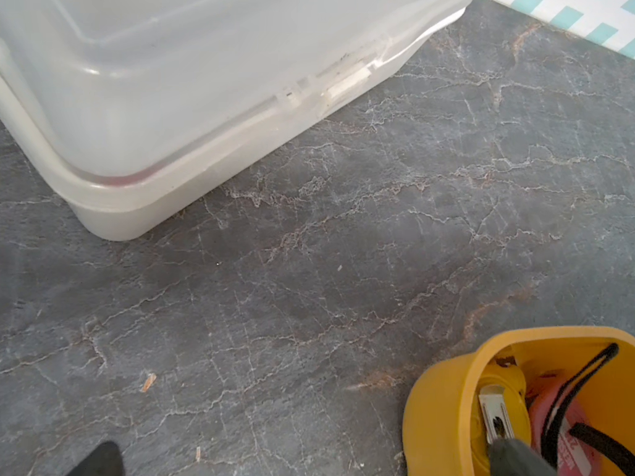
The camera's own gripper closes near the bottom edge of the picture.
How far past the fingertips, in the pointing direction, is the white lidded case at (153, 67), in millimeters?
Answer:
Close to 53mm.
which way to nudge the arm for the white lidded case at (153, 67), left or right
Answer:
It's left for the white lidded case at (153, 67).
